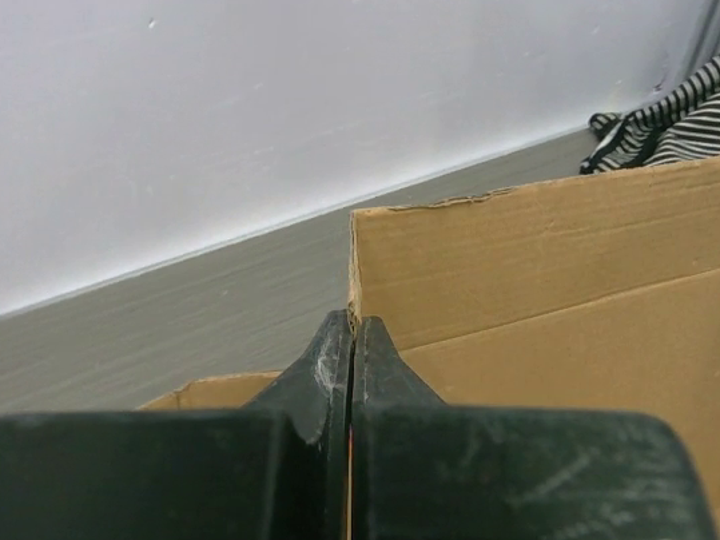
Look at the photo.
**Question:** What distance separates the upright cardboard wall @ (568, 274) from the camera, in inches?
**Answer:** 8.4

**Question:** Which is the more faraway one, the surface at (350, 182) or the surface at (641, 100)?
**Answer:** surface at (641, 100)

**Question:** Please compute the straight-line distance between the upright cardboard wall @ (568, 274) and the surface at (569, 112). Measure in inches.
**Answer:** 22.9

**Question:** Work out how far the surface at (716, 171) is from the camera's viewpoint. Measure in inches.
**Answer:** 8.5

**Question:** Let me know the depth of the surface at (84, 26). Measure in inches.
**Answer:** 16.7

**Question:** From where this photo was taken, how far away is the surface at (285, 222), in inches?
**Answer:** 23.8

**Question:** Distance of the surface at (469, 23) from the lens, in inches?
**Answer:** 22.4

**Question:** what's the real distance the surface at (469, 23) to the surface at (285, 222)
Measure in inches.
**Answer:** 11.9

